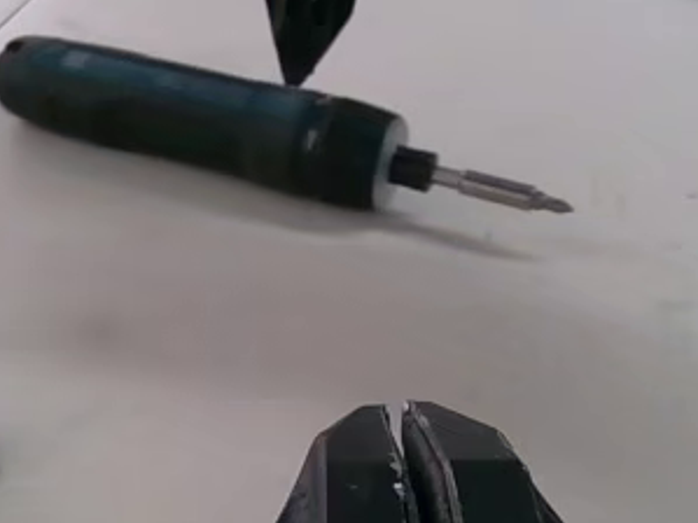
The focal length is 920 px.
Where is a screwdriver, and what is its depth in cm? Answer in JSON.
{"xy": [299, 141], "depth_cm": 34.0}
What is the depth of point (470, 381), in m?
0.29
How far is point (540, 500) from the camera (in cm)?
7.3
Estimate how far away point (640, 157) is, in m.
0.40
